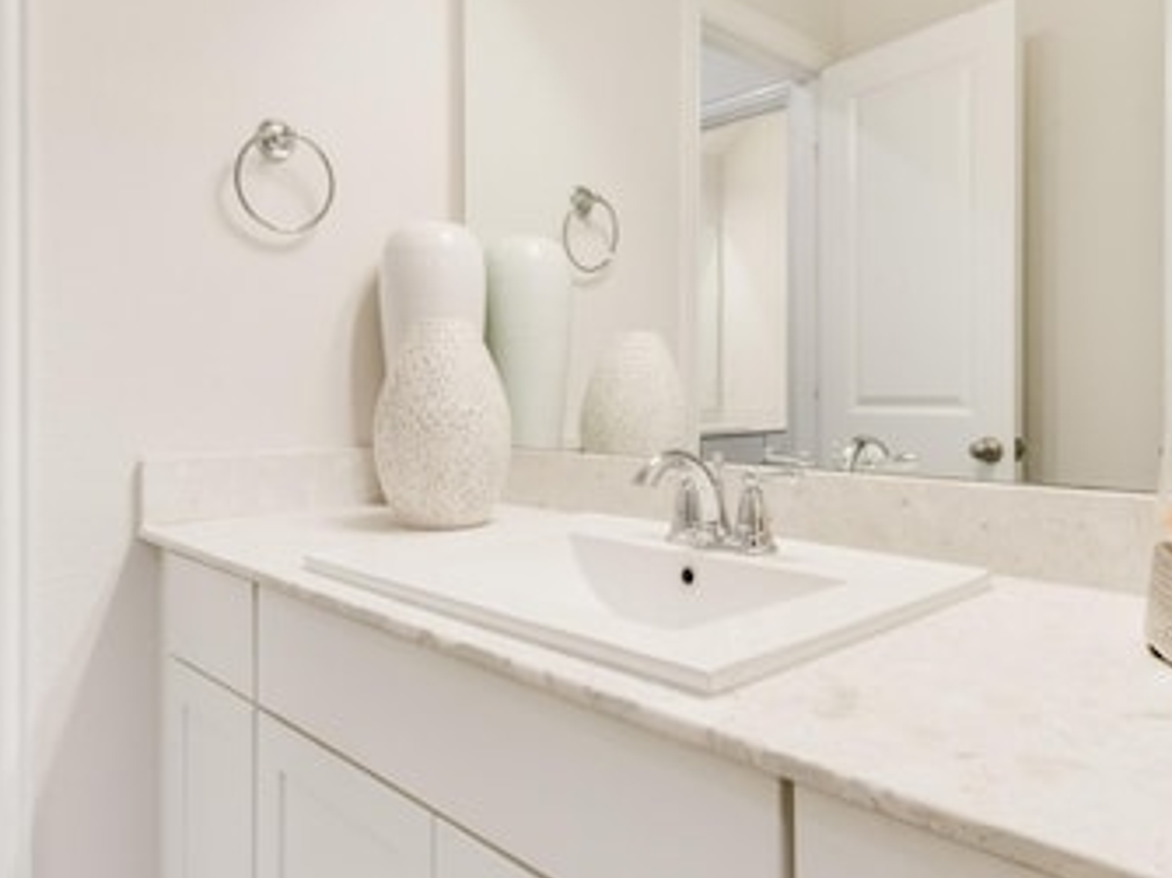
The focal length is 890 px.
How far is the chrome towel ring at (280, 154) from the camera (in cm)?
140.6
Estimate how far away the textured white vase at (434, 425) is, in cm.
129.1
